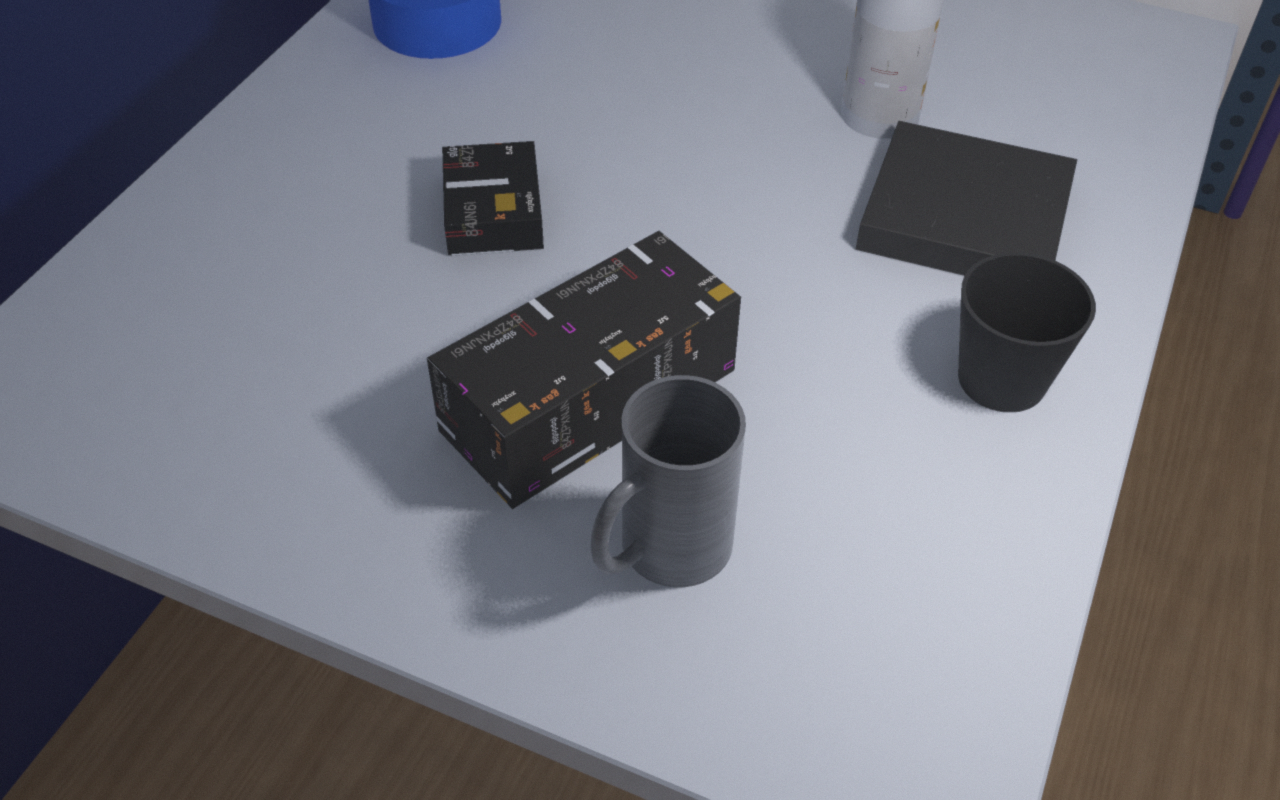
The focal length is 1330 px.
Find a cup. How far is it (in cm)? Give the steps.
Pixel: (1022, 313)
Endpoints: (966, 393), (1053, 260)
Span in pixels = √((1053 - 966)² + (393 - 260)²) = 159 px
Actual span ≈ 10.2 cm
Depth = focal length · actual span / span in pixels = 1330 · 10.2 / 159 = 85.3 cm
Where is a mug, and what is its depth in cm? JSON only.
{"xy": [670, 499], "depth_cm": 72.1}
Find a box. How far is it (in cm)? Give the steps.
Pixel: (964, 200)
Endpoints: (874, 185), (1062, 226)
Span in pixels = √((1062 - 874)² + (226 - 185)²) = 192 px
Actual span ≈ 13.8 cm
Depth = focal length · actual span / span in pixels = 1330 · 13.8 / 192 = 95.6 cm
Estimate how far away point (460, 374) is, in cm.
79.9
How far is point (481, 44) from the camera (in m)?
1.146
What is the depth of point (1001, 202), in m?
0.977
